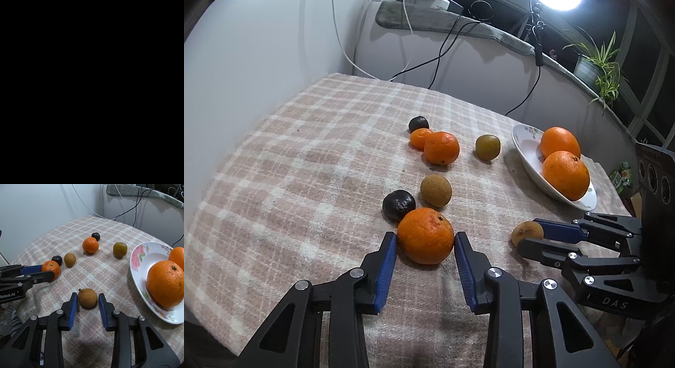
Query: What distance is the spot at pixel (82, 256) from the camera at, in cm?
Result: 19.7 cm.
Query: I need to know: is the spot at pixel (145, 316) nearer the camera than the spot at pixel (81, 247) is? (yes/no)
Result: Yes.
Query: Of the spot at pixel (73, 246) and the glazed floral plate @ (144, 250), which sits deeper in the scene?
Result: The spot at pixel (73, 246).
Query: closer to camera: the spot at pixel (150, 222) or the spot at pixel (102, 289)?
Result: The spot at pixel (102, 289).
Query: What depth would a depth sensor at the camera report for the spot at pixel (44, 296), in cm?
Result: 14.0 cm.
